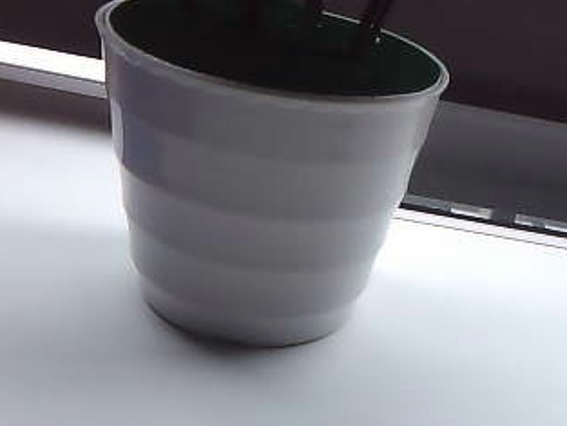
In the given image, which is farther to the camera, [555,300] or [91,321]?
[555,300]

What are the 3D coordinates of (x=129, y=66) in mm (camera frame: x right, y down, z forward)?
(-61, -58, 348)

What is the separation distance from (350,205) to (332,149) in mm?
32

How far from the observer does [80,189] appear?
529 mm

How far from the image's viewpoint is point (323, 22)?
1.393 feet

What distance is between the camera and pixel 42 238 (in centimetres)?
46.7

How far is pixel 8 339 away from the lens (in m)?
0.380

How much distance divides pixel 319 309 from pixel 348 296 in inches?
0.74

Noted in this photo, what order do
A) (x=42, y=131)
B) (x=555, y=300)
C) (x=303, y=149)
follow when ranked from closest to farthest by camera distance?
(x=303, y=149)
(x=555, y=300)
(x=42, y=131)

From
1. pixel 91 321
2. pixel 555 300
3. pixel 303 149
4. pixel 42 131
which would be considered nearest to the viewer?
pixel 303 149

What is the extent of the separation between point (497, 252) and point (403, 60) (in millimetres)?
170

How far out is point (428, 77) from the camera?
1.291 ft

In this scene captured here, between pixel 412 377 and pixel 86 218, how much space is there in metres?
0.218

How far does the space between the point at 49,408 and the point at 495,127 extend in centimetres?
41.5

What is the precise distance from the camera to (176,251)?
0.377m

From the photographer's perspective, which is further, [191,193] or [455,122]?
[455,122]

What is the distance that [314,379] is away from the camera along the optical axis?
14.82 inches

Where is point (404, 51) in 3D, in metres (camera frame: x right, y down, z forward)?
(0.061, -0.081, 0.417)

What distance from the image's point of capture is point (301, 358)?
1.282 ft

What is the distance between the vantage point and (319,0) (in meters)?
0.426

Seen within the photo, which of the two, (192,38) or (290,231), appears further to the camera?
(192,38)

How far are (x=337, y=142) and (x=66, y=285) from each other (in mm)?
171

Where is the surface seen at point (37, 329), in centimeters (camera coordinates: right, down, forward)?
(-11.1, 5.4, 38.9)
